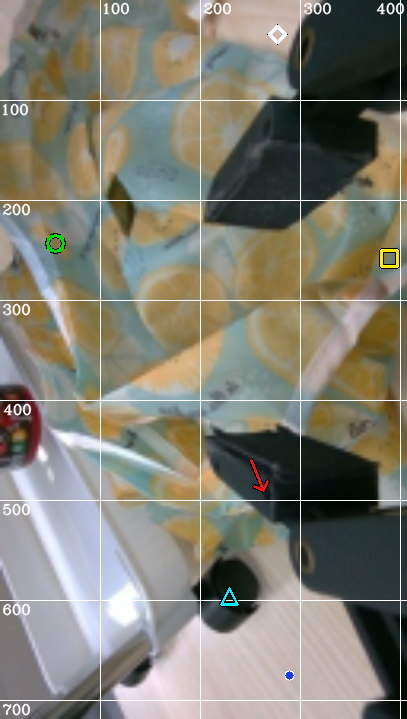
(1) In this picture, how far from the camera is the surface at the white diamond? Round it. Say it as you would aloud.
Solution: Eighteen centimetres
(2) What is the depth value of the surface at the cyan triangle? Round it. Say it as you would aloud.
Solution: Twenty-one centimetres
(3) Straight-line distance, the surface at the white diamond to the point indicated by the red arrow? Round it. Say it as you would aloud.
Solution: Twenty-two centimetres
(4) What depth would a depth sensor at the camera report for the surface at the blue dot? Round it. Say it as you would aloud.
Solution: Twenty-three centimetres
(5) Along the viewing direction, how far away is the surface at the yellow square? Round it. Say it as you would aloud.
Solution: Fourteen centimetres
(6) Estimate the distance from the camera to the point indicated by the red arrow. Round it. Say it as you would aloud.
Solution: Seven centimetres
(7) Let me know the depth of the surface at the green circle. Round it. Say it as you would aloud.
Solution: Twenty-one centimetres
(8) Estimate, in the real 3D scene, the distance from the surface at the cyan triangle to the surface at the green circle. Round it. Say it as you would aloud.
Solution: Twenty-three centimetres
